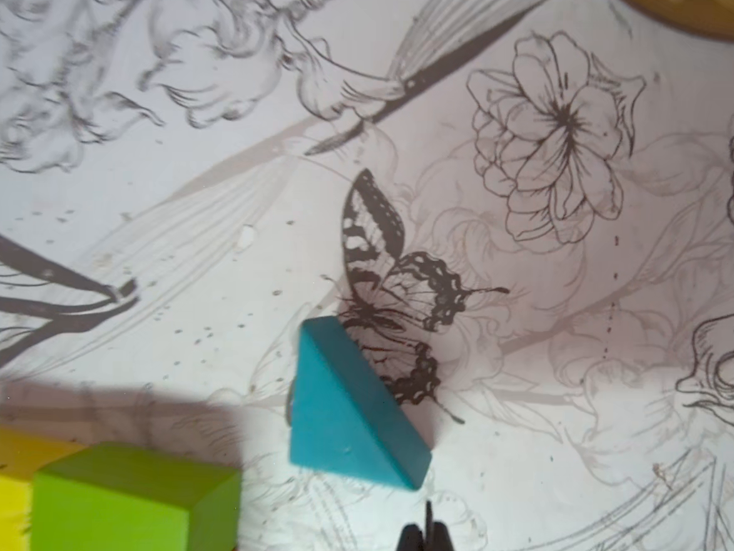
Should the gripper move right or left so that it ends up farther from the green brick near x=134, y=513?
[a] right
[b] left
a
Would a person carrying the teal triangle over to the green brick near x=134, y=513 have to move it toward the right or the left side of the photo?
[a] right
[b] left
b
